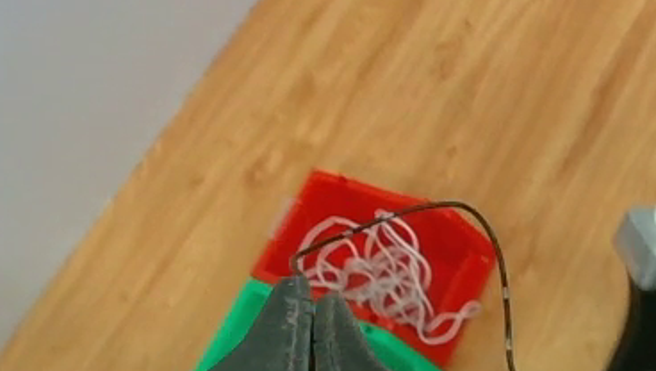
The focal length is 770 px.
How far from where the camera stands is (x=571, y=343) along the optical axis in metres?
0.65

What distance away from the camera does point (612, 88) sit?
77.1cm

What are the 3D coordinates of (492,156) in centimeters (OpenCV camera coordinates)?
(16.3, -2.9, 76.5)

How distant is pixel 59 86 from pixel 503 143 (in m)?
0.45

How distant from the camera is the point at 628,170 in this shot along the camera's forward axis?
2.351 feet

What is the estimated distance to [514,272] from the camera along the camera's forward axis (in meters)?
0.69

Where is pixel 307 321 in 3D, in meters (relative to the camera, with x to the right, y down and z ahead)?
(-0.003, 0.021, 0.119)

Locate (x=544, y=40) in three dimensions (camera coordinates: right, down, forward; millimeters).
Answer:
(230, -154, 825)

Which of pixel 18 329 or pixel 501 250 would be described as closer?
pixel 501 250

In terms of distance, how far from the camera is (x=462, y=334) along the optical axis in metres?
0.67

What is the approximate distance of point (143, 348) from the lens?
75.6 centimetres

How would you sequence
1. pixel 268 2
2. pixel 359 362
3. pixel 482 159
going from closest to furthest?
pixel 359 362 < pixel 482 159 < pixel 268 2

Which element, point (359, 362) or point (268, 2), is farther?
point (268, 2)

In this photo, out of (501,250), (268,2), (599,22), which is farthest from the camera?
(268,2)

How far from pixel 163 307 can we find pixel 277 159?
0.652 ft

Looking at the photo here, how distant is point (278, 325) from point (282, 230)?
0.58 metres

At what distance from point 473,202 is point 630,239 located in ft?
1.11

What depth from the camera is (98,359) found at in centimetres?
76.3

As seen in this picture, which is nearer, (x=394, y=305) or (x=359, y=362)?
(x=359, y=362)

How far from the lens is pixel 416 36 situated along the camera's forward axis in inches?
34.60

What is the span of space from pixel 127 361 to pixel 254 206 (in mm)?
202

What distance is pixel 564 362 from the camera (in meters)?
0.64

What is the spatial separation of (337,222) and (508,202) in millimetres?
164
